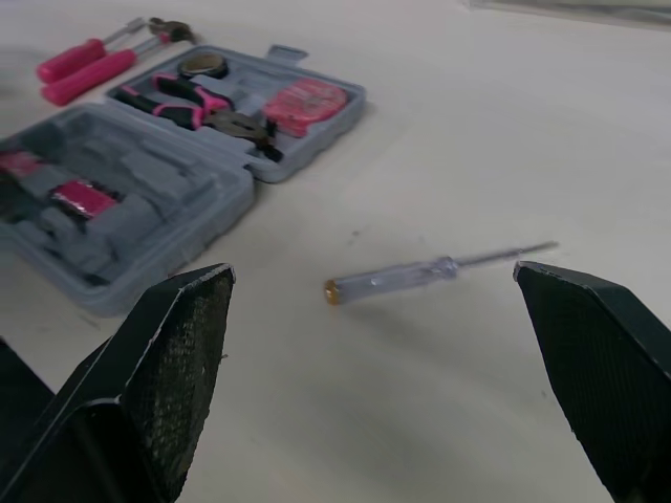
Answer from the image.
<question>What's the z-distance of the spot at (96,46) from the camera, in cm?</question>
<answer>Roughly 42.3 cm</answer>
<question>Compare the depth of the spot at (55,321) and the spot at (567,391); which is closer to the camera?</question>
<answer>The spot at (567,391)</answer>
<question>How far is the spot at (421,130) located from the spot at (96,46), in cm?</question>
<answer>Roughly 36.0 cm</answer>
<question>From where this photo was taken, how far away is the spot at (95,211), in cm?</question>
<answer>Roughly 24.6 cm</answer>
